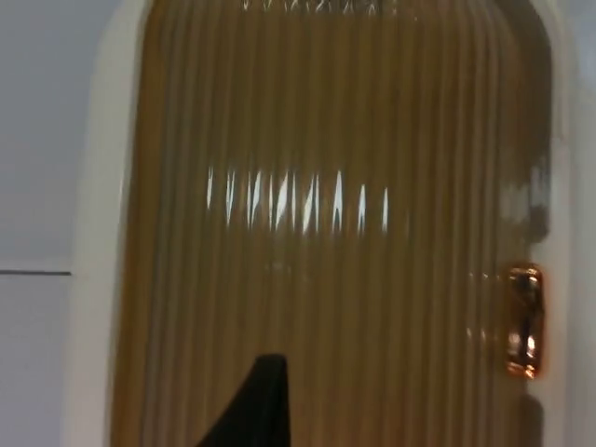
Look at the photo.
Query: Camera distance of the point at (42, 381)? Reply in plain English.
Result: Its depth is about 0.480 m.
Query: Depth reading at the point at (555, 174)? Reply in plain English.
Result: Maybe 0.224 m.
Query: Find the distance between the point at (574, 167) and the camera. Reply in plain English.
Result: It's roughly 0.231 m from the lens.
